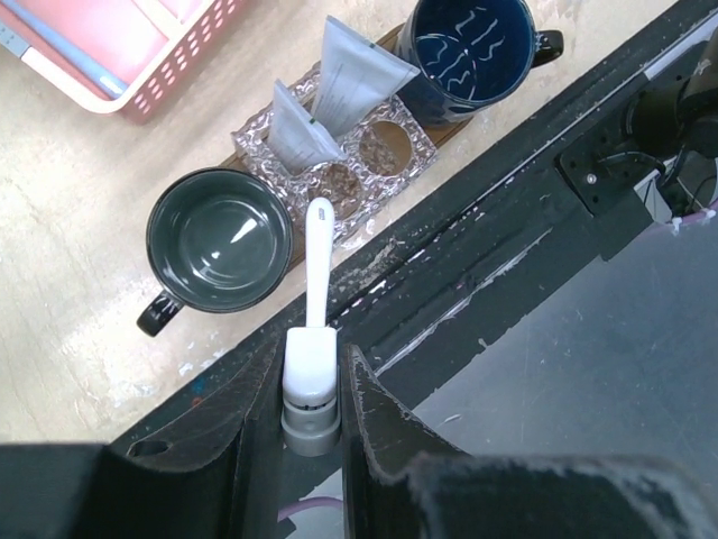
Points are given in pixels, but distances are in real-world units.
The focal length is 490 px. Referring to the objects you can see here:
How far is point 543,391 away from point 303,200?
0.309 metres

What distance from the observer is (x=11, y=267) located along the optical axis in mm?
374

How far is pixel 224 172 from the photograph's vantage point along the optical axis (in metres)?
0.295

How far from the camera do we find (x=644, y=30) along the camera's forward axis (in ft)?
1.580

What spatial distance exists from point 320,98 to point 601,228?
0.321 metres

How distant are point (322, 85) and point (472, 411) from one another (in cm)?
32.3

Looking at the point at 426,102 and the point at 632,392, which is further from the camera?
the point at 632,392

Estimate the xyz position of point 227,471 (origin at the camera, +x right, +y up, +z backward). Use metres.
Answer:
(-0.017, -0.026, -0.062)

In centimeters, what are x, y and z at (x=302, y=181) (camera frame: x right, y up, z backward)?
(-3.7, 5.7, -31.3)

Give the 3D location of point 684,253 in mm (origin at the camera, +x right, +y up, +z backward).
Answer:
(326, 16, -494)

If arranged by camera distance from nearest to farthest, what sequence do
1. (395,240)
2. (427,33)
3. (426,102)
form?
1. (426,102)
2. (427,33)
3. (395,240)

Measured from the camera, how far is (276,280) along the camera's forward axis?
30.4 cm

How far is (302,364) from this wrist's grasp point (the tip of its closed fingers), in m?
0.024

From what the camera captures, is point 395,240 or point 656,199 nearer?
point 395,240

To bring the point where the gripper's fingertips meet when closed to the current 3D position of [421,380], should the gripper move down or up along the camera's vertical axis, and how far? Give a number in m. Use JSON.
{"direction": "down", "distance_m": 0.075}

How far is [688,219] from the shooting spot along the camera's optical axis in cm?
49.2

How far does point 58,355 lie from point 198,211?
0.176 metres

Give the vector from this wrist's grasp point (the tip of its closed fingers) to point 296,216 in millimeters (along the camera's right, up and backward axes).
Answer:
(-28, 60, -169)

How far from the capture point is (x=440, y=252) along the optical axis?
44.6 centimetres

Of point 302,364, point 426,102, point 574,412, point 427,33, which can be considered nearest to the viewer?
point 302,364

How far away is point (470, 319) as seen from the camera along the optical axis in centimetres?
45.0

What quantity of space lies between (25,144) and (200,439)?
0.403 m

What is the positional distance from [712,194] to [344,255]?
1.242ft

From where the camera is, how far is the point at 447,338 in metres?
0.446

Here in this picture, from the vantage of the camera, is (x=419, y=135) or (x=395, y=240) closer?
(x=419, y=135)

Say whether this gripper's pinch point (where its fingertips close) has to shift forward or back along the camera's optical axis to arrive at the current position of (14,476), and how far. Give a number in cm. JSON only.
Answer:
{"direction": "back", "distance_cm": 11.7}

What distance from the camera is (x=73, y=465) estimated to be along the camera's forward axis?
0.104 ft
